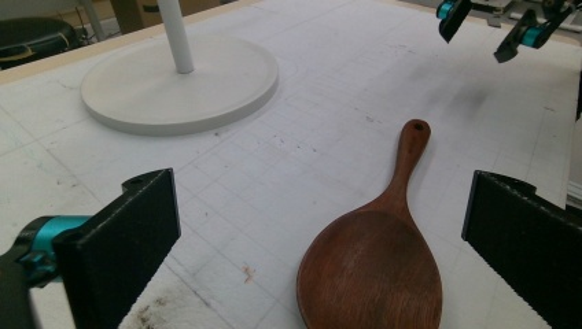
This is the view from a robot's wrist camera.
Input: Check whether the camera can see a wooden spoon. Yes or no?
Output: Yes.
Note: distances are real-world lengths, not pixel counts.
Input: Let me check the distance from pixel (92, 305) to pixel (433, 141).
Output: Just about 0.273 meters.
